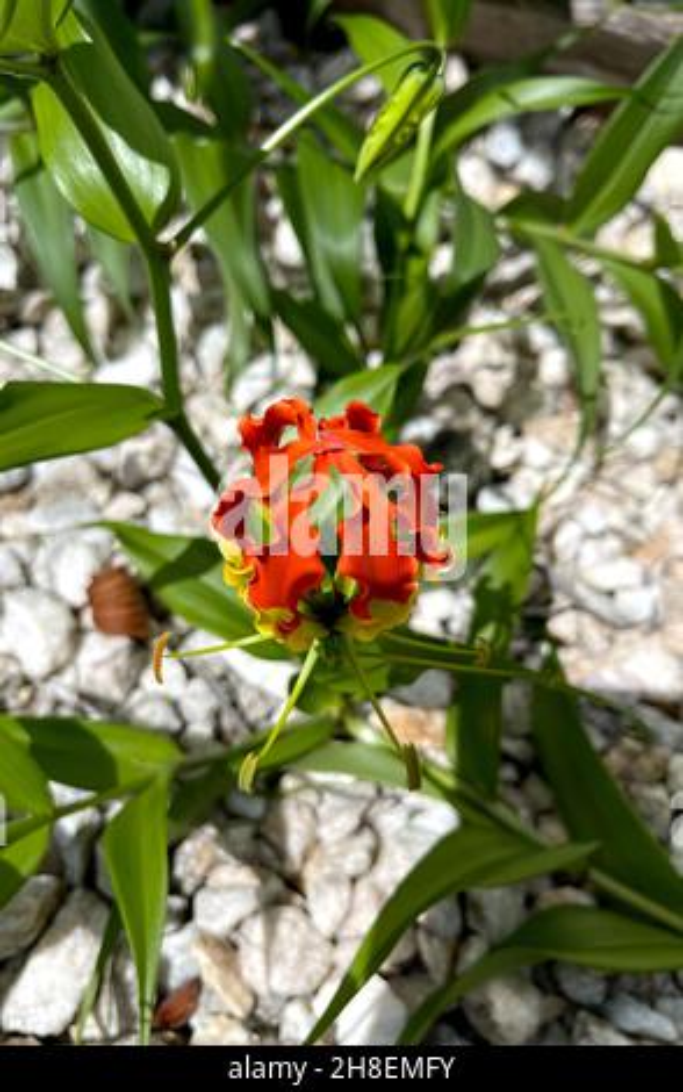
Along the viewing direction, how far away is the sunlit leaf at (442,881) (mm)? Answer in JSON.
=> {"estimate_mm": 641}
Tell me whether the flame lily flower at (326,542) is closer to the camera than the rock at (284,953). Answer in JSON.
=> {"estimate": true}
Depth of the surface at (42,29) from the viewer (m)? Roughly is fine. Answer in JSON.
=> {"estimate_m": 0.57}
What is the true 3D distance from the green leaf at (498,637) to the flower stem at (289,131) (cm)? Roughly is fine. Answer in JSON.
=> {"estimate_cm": 17}
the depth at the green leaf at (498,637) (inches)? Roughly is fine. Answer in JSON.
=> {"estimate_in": 28}
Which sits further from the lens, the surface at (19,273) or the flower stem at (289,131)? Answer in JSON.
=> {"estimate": "surface at (19,273)"}
